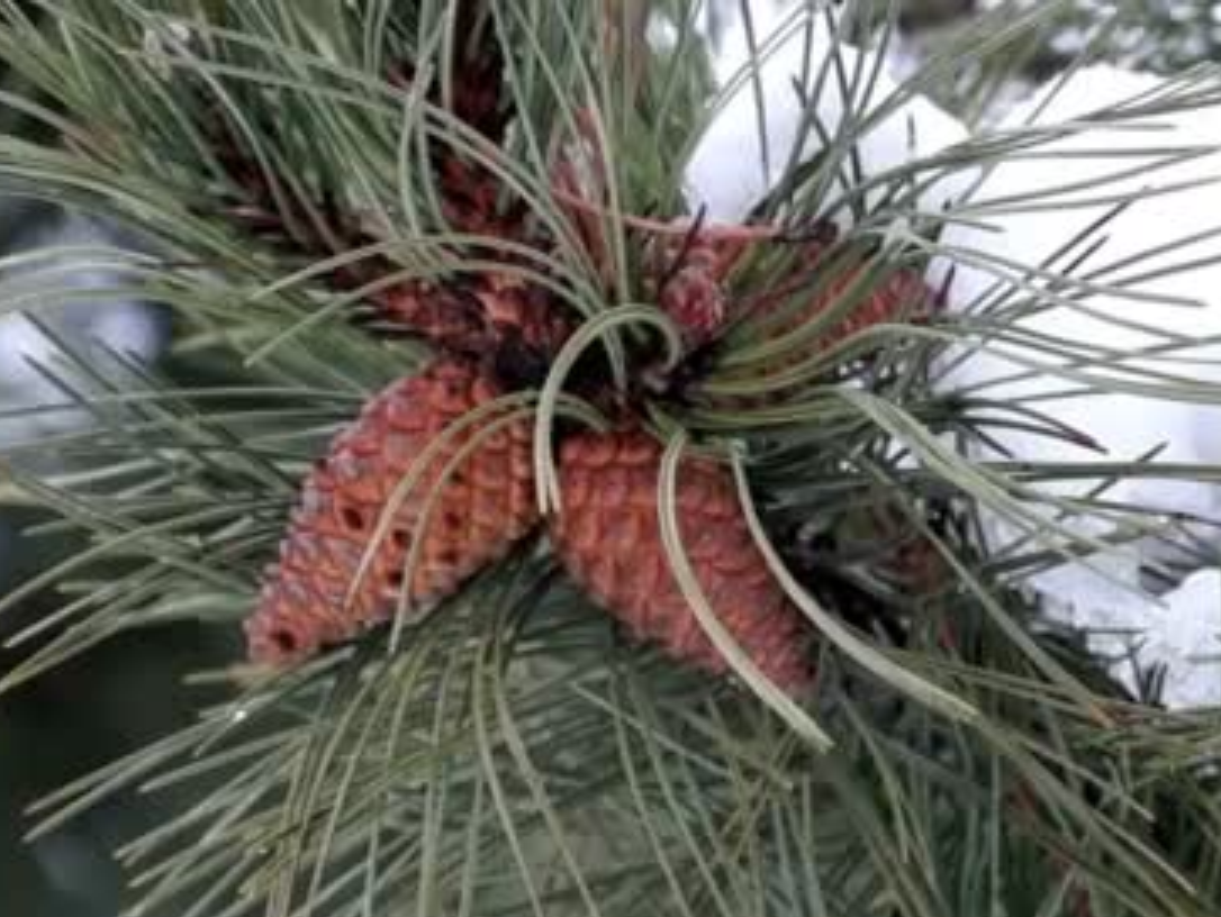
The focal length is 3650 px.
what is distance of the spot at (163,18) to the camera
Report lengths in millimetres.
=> 496 mm
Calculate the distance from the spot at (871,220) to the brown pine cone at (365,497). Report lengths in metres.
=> 0.081 m
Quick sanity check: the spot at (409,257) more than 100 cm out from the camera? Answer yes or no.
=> No
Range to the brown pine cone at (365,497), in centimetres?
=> 51.2 cm
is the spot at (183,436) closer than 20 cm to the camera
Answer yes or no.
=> No
